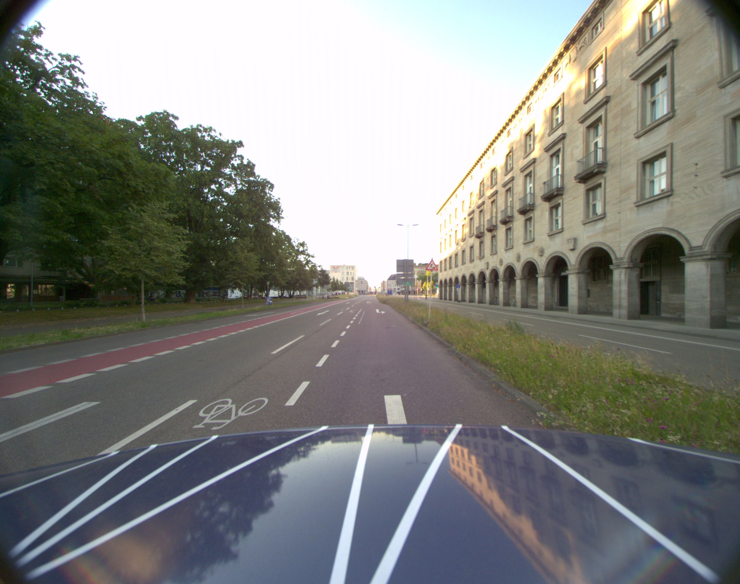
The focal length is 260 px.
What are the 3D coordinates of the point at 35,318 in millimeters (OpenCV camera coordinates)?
(-18314, 1299, 14163)

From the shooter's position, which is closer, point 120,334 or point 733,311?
point 120,334

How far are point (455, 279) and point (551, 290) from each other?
25.4 m

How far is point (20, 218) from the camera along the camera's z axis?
33.5 feet

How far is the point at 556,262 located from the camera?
25890 mm

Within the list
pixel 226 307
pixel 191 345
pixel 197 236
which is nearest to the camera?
pixel 191 345

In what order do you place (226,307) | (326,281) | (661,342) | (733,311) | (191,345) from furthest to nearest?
(326,281) > (226,307) > (733,311) > (661,342) > (191,345)

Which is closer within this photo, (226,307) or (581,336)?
(581,336)

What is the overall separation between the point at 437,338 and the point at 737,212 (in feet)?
44.6

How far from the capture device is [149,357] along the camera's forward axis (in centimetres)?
725

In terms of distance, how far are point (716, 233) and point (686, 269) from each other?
5.98 feet

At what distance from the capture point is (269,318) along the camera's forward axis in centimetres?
1809

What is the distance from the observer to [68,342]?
9368mm

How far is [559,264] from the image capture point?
25084 mm

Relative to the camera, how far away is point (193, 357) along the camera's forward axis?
716 centimetres

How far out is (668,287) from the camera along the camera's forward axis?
16.0 meters

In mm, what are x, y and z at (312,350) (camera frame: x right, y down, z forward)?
(-1731, 1648, 7680)

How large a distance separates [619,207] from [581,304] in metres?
6.69

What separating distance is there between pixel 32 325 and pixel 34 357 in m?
8.14

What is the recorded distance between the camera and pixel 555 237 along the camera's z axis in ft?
69.0

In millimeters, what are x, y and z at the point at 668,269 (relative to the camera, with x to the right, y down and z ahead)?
(18310, -1569, 16016)

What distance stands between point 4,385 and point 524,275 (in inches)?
1215

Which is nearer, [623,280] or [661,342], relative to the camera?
[661,342]
